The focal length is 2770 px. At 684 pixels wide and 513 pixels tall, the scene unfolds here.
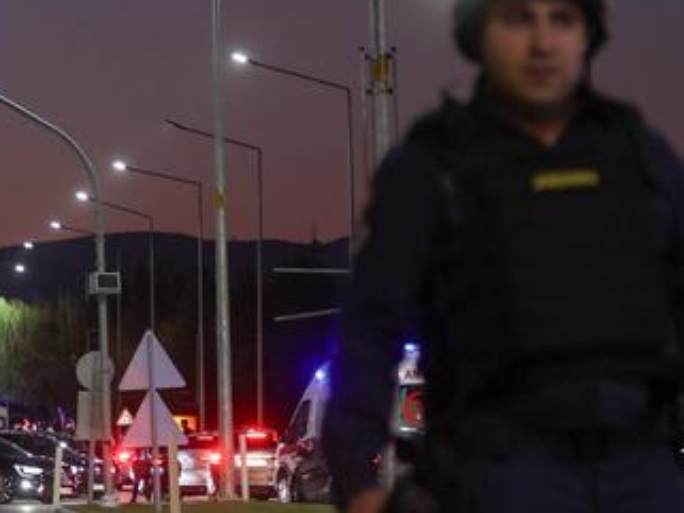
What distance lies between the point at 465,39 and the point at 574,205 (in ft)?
1.41

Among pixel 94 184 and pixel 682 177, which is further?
pixel 94 184

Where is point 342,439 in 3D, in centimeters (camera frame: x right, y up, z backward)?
(0, -33, -503)

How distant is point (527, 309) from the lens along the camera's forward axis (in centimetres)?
504

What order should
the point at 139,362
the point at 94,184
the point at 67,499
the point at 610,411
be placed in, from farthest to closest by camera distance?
the point at 67,499 → the point at 94,184 → the point at 139,362 → the point at 610,411

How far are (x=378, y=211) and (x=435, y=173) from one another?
0.42ft

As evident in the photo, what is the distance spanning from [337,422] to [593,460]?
468mm

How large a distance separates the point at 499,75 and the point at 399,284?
1.53 feet

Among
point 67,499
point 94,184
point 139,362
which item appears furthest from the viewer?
point 67,499

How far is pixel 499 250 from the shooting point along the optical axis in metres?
5.11

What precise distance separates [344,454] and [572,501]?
0.42m

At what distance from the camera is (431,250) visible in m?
5.13

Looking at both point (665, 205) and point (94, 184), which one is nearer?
point (665, 205)

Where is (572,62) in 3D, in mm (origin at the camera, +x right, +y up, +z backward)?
(432, 364, -5212)

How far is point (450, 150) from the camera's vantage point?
5.20 metres

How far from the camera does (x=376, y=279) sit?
5083 millimetres

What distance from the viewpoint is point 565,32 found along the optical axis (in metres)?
5.22

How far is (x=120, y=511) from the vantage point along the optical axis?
133ft

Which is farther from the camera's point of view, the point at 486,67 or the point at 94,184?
the point at 94,184

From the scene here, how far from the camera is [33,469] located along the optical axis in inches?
2164

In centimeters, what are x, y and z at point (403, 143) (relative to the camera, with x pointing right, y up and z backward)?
(12, 21, -523)

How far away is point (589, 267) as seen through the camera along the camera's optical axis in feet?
16.7

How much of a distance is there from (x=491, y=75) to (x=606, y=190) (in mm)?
324
